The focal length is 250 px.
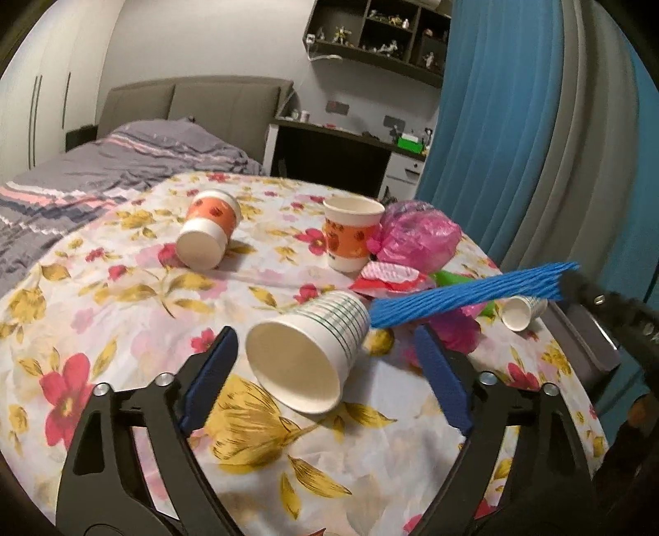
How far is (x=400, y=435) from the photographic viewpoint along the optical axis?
0.466ft

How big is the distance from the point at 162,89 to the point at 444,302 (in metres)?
2.274

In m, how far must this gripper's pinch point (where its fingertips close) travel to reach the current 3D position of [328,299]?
0.036

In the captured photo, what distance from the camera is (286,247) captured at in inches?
13.12

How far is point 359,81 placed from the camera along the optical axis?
152.2 cm

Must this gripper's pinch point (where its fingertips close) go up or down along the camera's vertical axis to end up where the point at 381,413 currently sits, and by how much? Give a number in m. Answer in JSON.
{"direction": "down", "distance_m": 0.075}

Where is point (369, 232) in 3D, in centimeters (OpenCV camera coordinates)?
(4.7, -3.4, 27.7)

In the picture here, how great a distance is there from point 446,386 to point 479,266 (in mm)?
465

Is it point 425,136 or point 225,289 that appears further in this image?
point 425,136

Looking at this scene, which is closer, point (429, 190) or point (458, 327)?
point (458, 327)

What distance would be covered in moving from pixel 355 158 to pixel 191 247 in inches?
56.00

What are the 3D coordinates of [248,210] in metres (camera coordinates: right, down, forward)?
(-0.135, -0.092, 0.415)

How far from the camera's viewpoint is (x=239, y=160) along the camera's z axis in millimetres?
1275

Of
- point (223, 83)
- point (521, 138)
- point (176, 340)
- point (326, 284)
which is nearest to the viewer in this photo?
point (176, 340)

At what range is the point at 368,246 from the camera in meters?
0.280

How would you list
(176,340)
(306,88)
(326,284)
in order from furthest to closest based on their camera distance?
(306,88)
(326,284)
(176,340)

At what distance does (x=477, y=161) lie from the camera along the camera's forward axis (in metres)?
0.799

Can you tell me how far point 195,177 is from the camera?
51.8 centimetres

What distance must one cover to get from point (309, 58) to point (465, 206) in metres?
1.534

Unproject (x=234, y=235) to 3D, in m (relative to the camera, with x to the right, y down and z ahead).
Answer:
(-0.127, -0.038, 0.328)

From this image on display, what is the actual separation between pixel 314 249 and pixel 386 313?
0.176 meters

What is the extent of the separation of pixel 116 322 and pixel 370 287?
0.759 feet

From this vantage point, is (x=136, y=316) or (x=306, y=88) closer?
(x=136, y=316)

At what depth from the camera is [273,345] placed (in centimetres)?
13.6

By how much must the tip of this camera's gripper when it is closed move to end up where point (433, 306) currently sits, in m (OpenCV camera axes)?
(0.077, -0.004, 0.036)

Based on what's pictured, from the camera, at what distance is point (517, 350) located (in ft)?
0.799

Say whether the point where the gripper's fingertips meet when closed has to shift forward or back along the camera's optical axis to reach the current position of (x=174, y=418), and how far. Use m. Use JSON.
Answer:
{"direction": "back", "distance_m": 0.079}
